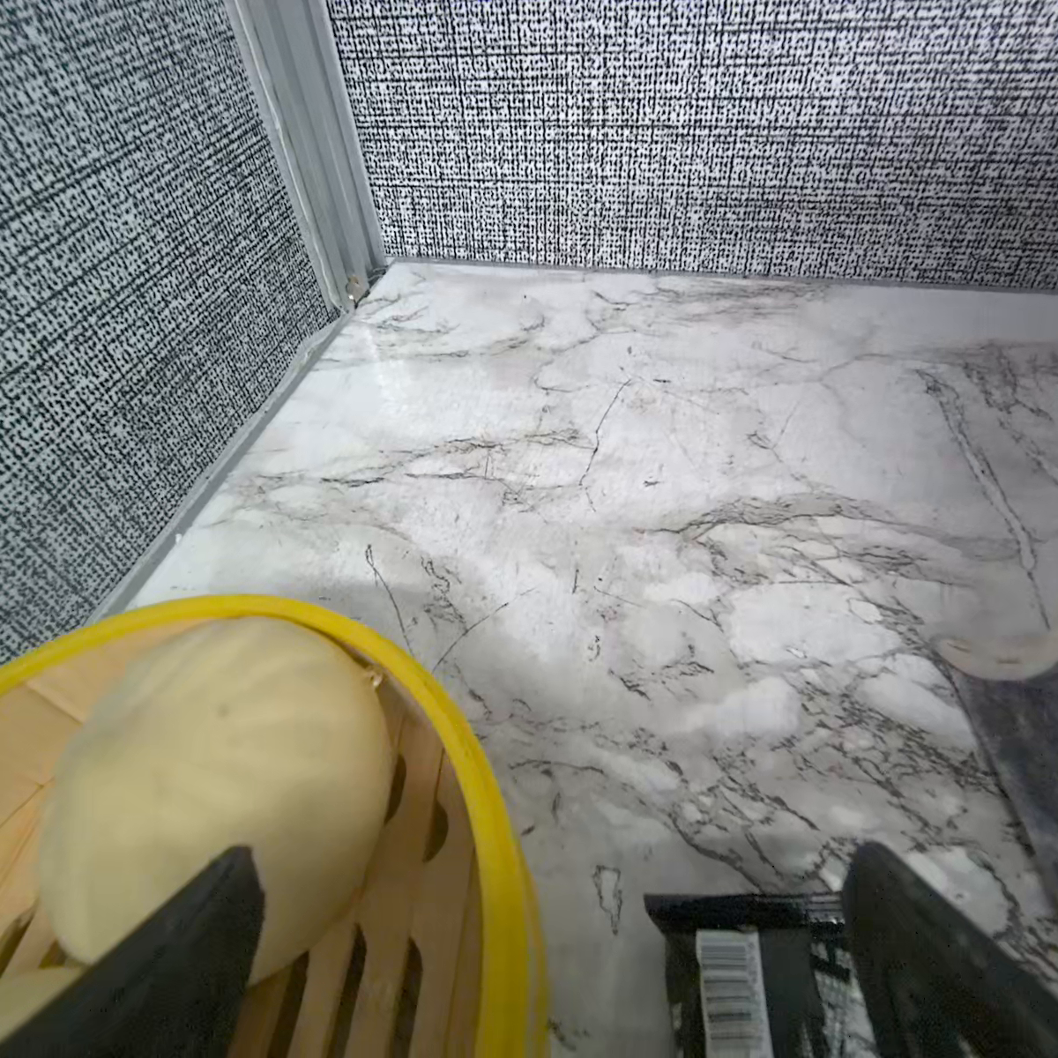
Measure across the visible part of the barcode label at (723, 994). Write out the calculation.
Actual size ≈ 1.4 cm
Endpoints: (700, 997), (764, 991)
Size in pixels = √((764 − 700)² + (997 − 991)²) = 64 px
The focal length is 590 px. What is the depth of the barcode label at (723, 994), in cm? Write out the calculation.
Distance = focal length × actual size / size in pixels = 590 × 1.4 / 64 = 12.9 cm
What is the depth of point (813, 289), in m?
0.353
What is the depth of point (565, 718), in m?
0.189
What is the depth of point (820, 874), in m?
0.158
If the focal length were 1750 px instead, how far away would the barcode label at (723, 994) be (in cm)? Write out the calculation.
Distance = focal length × actual size / size in pixels = 1750 × 1.4 / 64 = 38.3 cm
